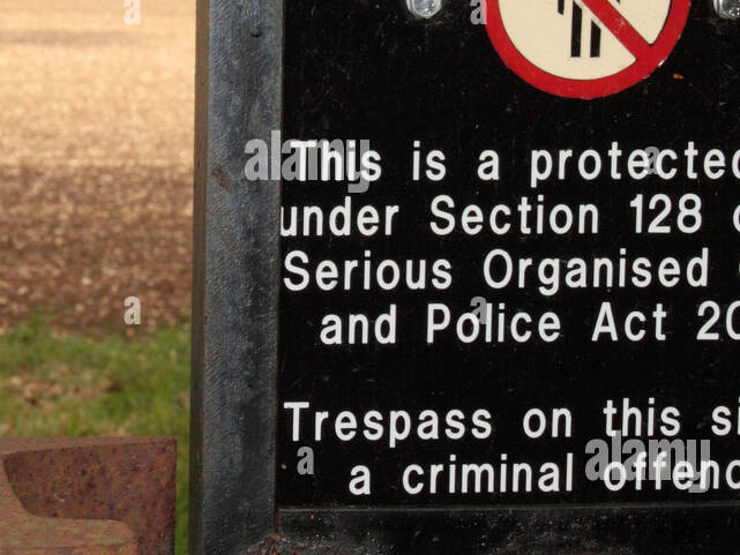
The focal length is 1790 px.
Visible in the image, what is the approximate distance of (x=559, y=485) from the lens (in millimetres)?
2538

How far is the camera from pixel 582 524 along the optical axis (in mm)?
2545

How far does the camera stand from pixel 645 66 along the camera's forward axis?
2.46 metres

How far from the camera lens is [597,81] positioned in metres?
2.45

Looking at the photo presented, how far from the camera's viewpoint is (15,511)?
2284 mm

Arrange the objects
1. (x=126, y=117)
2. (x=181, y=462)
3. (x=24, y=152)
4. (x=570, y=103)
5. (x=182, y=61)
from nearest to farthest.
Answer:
(x=570, y=103) → (x=181, y=462) → (x=24, y=152) → (x=126, y=117) → (x=182, y=61)

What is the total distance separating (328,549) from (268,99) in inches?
24.8

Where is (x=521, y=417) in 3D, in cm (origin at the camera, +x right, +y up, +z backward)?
(21, -19, -252)

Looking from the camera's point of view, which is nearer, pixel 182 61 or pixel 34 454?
pixel 34 454

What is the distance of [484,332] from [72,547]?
68cm

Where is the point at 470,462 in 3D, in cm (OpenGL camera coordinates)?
(14, -26, -252)

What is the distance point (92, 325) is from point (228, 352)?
447 centimetres

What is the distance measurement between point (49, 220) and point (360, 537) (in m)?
7.04

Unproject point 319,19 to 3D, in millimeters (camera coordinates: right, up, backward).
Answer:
(-69, 349, -2406)

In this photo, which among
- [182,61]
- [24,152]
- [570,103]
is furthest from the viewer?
[182,61]

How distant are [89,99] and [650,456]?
13.8 m

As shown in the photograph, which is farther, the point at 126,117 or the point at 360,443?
the point at 126,117

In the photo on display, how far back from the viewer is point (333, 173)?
2434 mm

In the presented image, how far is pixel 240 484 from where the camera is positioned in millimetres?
2475

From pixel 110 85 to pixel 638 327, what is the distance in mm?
15144

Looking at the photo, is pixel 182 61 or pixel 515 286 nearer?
pixel 515 286

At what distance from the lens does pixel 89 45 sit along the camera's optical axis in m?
22.3

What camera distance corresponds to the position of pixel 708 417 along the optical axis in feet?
8.39
